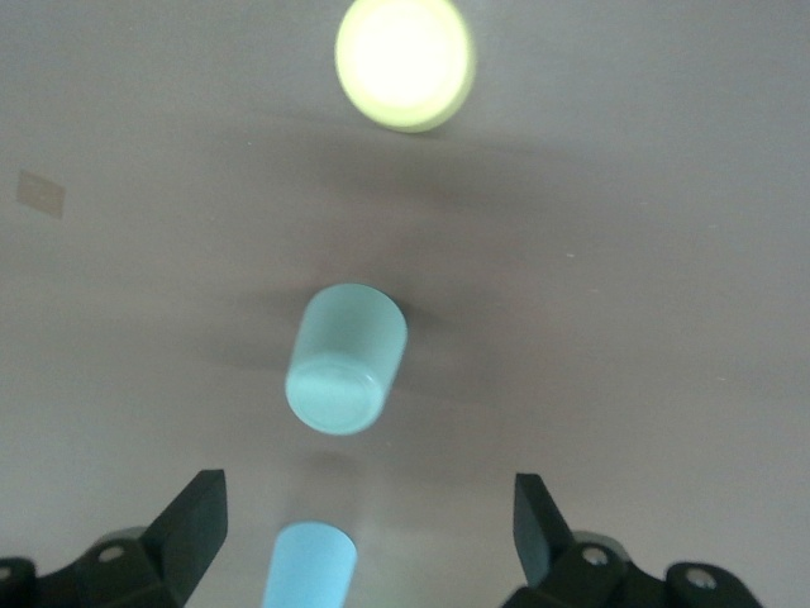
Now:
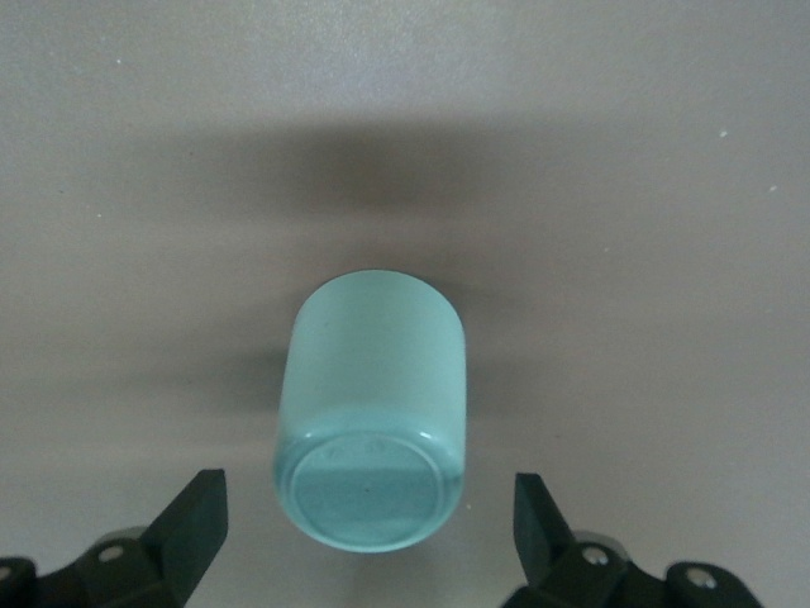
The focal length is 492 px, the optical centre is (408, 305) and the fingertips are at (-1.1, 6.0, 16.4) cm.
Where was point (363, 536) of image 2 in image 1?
[323, 421]
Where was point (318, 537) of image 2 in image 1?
[301, 417]
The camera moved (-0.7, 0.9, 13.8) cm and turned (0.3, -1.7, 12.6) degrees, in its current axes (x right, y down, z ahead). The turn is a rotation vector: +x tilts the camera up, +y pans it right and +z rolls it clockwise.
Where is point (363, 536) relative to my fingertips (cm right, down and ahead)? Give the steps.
Match in image 1: (323, 421)
Lens distortion: small
Without the rotation = (323, 421) rotated by (-0.3, 1.7, -12.6) degrees = (365, 437)
Disparity in y = 437 - 536 = -99 px
Pixels from centre = 437 - 305 = 132 px
Depth = (focal length * move down - pixels from centre * move ahead) / disparity = (492 * 0.9 - 132 * 13.8) / (-99) = (442.8 - 1821.6) / (-99) = -1378.8 / (-99) = 13.9 cm
Right of the camera = (x - centre x) * depth / focal length = (363 - 408) * 13.9 / 492 = -1.3 cm
Down from the camera = (y - centre y) * depth / focal length = (536 - 305) * 13.9 / 492 = 6.5 cm
Offset = (right, down, depth) - fingertips = (-1.3, 6.5, 13.9) - (-1.1, 6.0, 16.4) = (-0.2, 0.5, -2.5) cm
Between the fingers? maybe
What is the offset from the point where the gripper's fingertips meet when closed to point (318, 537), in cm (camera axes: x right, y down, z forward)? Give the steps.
Match in image 1: (301, 417)
Lens distortion: small
Without the rotation = (301, 417) rotated by (-0.3, 1.7, -12.6) degrees = (343, 438)
Disparity in y = 438 - 537 = -99 px
Pixels from centre = 438 - 305 = 133 px
Depth = (focal length * move down - pixels from centre * move ahead) / disparity = (492 * 0.9 - 133 * 13.8) / (-99) = (442.8 - 1835.4) / (-99) = -1392.6 / (-99) = 14.1 cm
Right of the camera = (x - centre x) * depth / focal length = (318 - 408) * 14.1 / 492 = -2.6 cm
Down from the camera = (y - centre y) * depth / focal length = (537 - 305) * 14.1 / 492 = 6.6 cm
Offset = (right, down, depth) - fingertips = (-2.6, 6.6, 14.1) - (-1.1, 6.0, 16.4) = (-1.5, 0.6, -2.3) cm
Between the fingers? yes
